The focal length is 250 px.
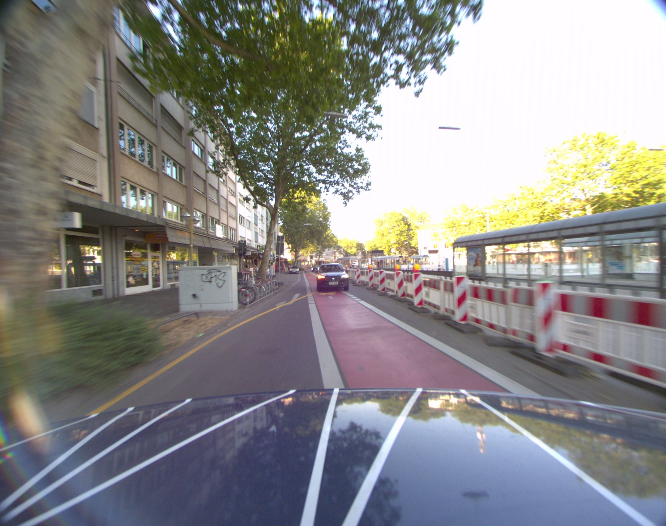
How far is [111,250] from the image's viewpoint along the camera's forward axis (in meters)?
11.1

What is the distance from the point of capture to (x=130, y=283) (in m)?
12.2

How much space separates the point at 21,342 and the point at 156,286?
1403cm

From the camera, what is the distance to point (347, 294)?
12993 millimetres

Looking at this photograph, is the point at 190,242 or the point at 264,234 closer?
the point at 190,242

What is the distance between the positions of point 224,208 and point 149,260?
13868 millimetres

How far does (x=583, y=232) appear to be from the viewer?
344 inches

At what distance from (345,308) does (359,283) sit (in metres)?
8.26

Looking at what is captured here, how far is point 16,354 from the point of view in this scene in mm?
2541

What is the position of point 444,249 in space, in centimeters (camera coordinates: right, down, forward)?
(3450, -411, 7533)

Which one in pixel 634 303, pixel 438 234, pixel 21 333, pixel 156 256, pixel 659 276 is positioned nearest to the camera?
pixel 21 333

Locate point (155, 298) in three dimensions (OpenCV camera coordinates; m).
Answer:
(-8.53, 1.70, 11.93)

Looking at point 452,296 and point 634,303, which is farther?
point 634,303

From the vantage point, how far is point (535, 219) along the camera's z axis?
37.9 meters

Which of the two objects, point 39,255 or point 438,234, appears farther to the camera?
point 438,234

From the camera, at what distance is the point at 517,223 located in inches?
1911

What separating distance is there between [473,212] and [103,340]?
219 ft

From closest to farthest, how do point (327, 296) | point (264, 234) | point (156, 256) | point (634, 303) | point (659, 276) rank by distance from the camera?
1. point (659, 276)
2. point (634, 303)
3. point (327, 296)
4. point (156, 256)
5. point (264, 234)

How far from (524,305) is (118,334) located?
20.9 feet

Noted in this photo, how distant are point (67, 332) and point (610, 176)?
44.4 m

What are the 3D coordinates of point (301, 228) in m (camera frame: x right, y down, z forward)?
(-6.14, -6.85, 48.95)

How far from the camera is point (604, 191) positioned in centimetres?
2725

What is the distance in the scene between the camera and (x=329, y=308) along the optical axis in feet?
29.3
